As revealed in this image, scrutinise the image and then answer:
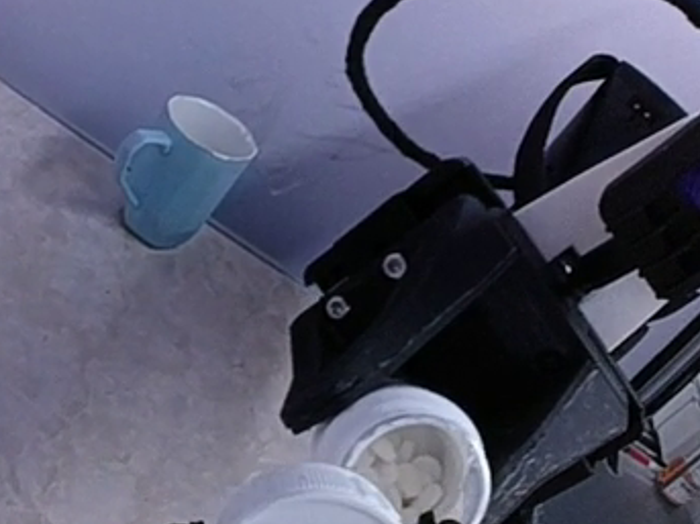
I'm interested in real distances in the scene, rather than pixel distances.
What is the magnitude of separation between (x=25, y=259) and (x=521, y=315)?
0.41 meters

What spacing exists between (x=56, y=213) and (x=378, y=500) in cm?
51.5

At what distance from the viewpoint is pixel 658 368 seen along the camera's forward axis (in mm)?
790

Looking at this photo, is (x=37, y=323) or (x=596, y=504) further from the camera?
(x=596, y=504)

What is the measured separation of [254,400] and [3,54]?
0.48 metres

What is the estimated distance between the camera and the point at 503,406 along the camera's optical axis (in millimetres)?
192

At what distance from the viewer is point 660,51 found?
24.59 inches

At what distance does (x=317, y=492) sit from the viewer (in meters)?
0.09

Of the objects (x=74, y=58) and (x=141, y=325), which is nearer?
(x=141, y=325)

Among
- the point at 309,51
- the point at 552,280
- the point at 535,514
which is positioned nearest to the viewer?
the point at 552,280

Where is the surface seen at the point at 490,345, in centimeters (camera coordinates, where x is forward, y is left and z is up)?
(19.2, -3.8, -2.3)

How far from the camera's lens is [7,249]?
48.0 cm

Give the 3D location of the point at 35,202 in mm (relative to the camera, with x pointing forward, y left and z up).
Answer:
(539, 251, 45)

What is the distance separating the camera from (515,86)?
0.66 meters

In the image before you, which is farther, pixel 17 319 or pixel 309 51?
pixel 309 51

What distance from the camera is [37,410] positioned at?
401mm

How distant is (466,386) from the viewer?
19.6 cm

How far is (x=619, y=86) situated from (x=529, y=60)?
421mm

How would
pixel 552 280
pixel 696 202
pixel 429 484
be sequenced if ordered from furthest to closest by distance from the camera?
pixel 552 280 → pixel 696 202 → pixel 429 484

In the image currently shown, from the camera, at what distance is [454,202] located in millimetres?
186

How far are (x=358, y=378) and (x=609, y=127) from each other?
0.528 ft

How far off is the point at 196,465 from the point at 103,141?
0.42 metres

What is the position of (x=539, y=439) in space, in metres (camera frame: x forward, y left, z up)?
(0.157, -0.043, -0.041)
